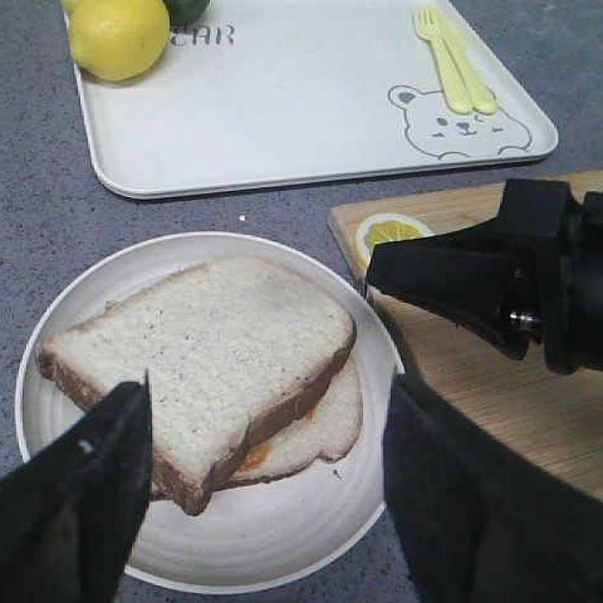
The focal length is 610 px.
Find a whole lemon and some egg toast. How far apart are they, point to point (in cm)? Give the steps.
Whole lemon: at (117, 35), depth ≈ 44.5 cm
Egg toast: at (331, 429), depth ≈ 31.6 cm
Offset across the image ≈ 28.7 cm
Depth offset = 44.5 - 31.6 = 12.9 cm
Straight-line distance = √(offset across the image² + depth offset²) = √(28.7² + 12.9²) = 31.5 cm
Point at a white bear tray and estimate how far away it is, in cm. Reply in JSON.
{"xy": [278, 126], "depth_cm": 48.1}
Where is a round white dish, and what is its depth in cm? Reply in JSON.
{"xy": [241, 569], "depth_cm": 27.5}
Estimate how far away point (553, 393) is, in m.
0.35
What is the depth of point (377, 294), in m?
0.38
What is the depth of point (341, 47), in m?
0.56
